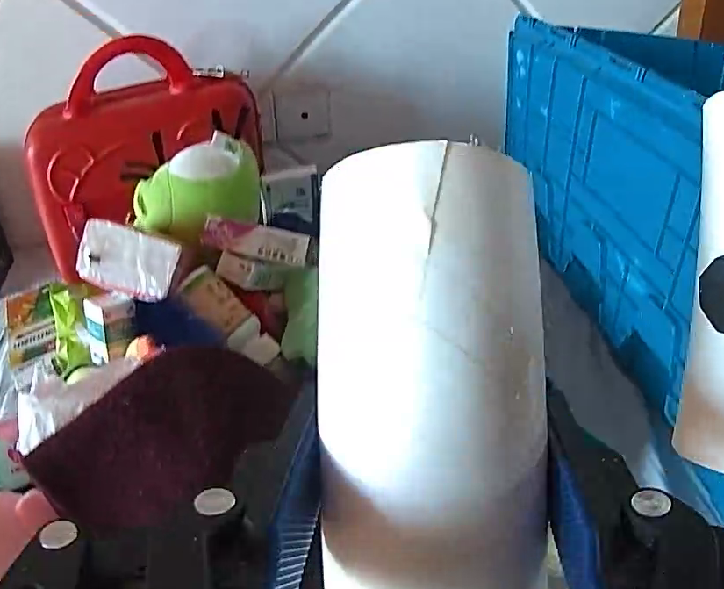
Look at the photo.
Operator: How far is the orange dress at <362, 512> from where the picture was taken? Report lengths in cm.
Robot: Not in this picture
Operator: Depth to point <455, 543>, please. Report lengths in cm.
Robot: Roughly 9.3 cm
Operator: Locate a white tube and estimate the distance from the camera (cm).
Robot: <430, 415>, 9.7 cm
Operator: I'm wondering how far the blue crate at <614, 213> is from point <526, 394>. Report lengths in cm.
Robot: Roughly 40.8 cm
